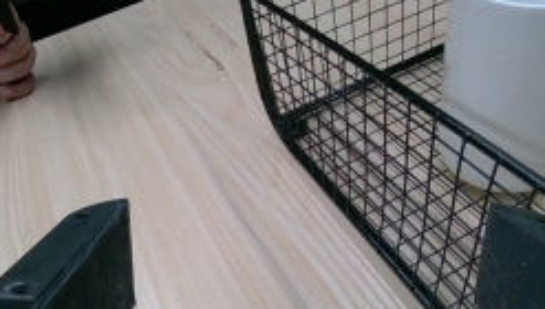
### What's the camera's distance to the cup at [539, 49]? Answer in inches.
7.3

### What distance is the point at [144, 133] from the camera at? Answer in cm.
35.4

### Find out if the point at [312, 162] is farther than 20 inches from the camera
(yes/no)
No.

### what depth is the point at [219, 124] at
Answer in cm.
34.6

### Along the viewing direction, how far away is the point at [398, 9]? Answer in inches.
16.9

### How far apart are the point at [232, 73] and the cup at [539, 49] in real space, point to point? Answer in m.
0.251

